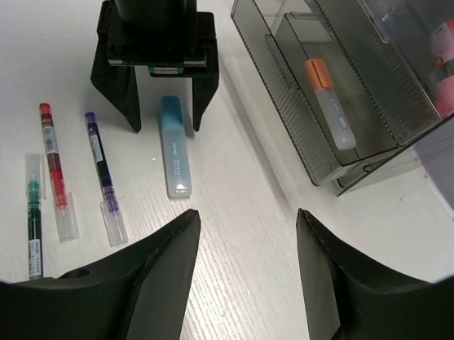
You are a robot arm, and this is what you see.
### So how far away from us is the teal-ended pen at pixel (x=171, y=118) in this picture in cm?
Roughly 34.5 cm from the viewpoint.

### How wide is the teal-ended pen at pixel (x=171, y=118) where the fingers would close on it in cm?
The teal-ended pen at pixel (x=171, y=118): about 2.4 cm.

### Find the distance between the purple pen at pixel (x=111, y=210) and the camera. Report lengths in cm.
It's 29.4 cm away.

